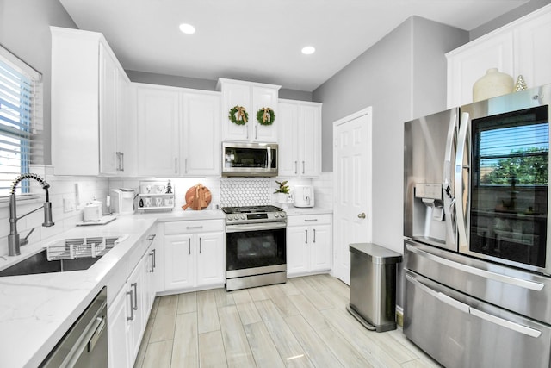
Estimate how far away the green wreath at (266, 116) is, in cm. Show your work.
Endpoints: (256, 115), (275, 115)
Physical size ≈ 26.4 cm
Apparent size = 275 − 256 = 19 px
Focal length ≈ 250 px
Depth = focal length × physical size ÷ apparent size = 250 × 26.4 ÷ 19 = 347.4 cm
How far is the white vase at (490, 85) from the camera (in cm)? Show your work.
Endpoints: (472, 91), (514, 80)
Physical size ≈ 30.2 cm
Apparent size = √((514 − 472)² + (91 − 80)²) = 43 px
Depth = focal length × physical size ÷ apparent size = 250 × 30.2 ÷ 43 = 175.6 cm
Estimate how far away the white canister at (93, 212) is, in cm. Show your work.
Endpoints: (93, 200), (92, 221)
Physical size ≈ 19.8 cm
Apparent size = √((93 − 92)² + (221 − 200)²) = 21 px
Depth = focal length × physical size ÷ apparent size = 250 × 19.8 ÷ 21 = 235.7 cm
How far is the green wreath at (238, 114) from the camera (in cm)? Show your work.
Endpoints: (228, 115), (248, 115)
Physical size ≈ 26.2 cm
Apparent size = 248 − 228 = 20 px
Depth = focal length × physical size ÷ apparent size = 250 × 26.2 ÷ 20 = 327.5 cm
